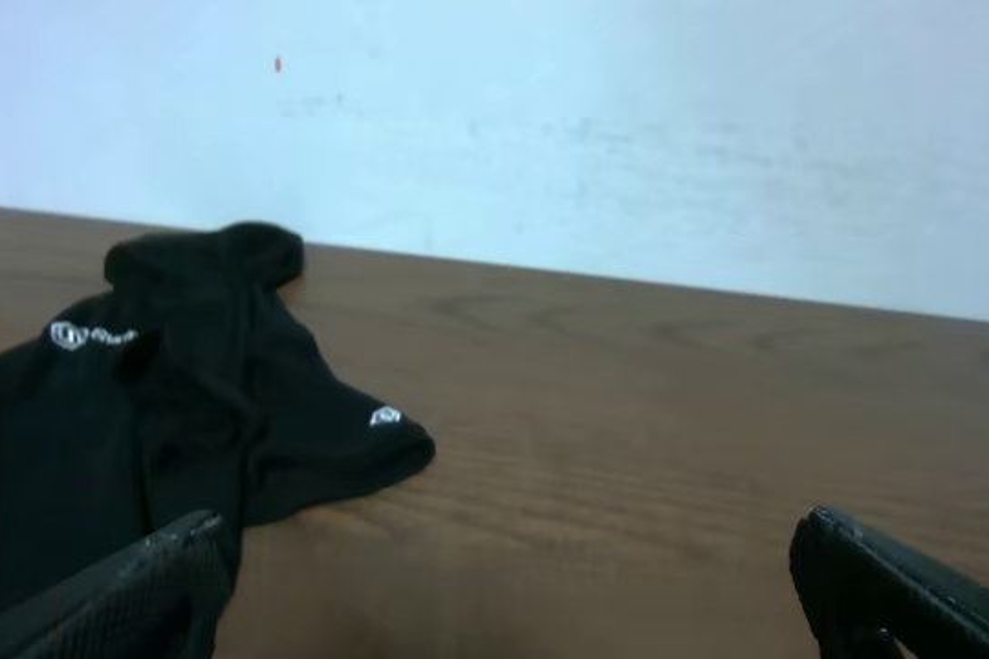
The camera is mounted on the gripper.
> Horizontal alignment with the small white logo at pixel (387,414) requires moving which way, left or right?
Left
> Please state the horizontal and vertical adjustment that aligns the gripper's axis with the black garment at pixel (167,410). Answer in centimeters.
Left: 18.8 centimeters, then down: 10.7 centimeters
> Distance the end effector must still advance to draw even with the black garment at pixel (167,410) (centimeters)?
19.7 centimeters
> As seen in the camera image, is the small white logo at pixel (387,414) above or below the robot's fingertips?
Above
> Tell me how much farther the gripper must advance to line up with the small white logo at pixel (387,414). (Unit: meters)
0.238 meters
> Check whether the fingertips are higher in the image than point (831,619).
Yes
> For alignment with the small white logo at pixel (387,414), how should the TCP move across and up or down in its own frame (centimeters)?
Left: 7.9 centimeters, then down: 13.7 centimeters
